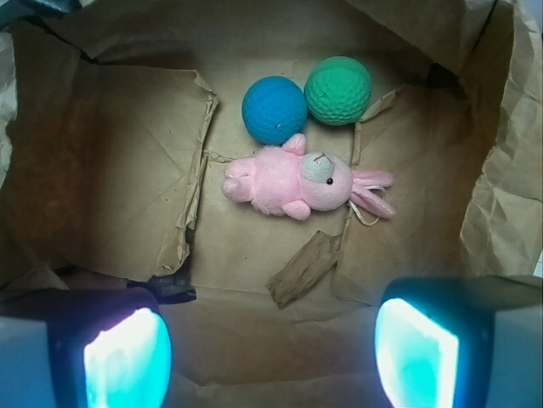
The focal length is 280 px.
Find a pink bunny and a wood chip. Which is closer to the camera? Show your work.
Pink bunny: at (297, 183), depth ≈ 16.5 cm
Wood chip: at (304, 269), depth ≈ 18.6 cm
Compare the depths: 16.5 < 18.6
Answer: pink bunny
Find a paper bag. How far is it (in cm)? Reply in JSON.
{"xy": [501, 153], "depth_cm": 8.9}
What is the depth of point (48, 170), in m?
0.179
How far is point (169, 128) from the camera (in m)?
0.194
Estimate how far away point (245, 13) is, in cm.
16.8
